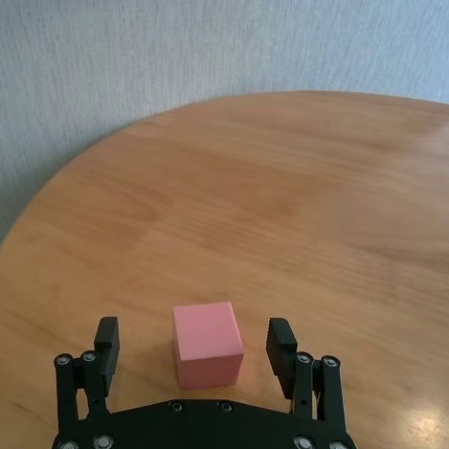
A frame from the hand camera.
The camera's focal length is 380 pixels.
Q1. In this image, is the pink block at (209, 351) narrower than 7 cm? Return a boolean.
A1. true

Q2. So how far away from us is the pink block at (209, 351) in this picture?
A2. Depth: 6.8 in.

